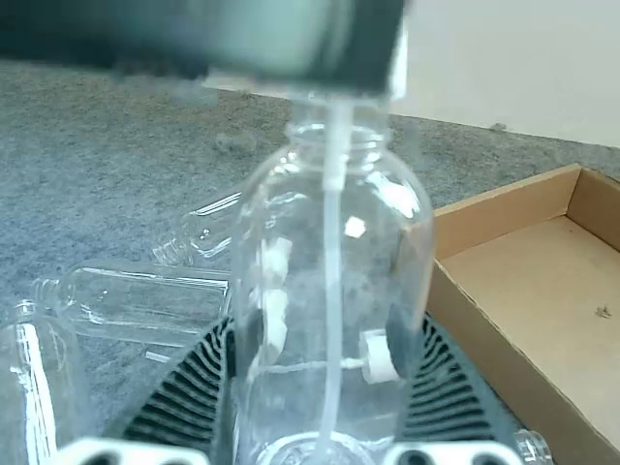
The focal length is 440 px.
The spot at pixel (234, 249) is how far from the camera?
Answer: Estimated at 0.295 m.
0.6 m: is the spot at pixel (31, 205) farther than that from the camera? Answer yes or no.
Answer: No.
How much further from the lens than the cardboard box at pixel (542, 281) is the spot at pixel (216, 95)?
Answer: The spot at pixel (216, 95) sits 0.212 m further back.
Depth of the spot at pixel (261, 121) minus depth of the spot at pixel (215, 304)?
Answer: Estimated 0.180 m.
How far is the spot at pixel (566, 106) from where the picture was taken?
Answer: 0.399 m.
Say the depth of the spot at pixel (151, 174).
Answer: Estimated at 0.369 m.
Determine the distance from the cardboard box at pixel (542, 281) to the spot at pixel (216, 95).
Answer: Roughly 0.381 m.
